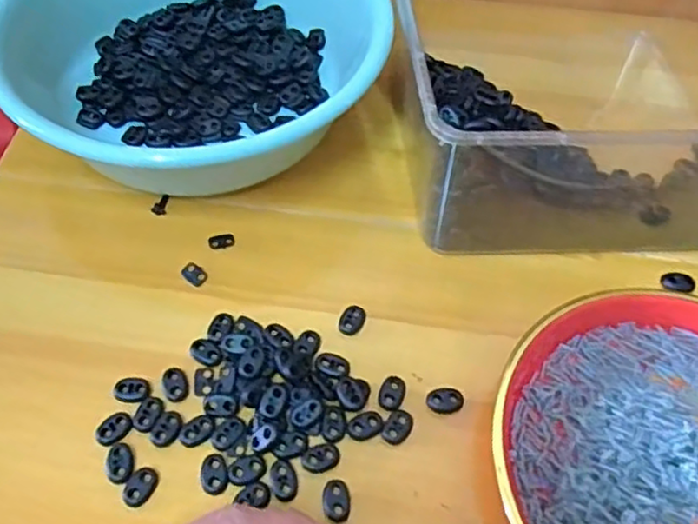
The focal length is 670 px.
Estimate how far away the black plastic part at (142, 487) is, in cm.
38.6
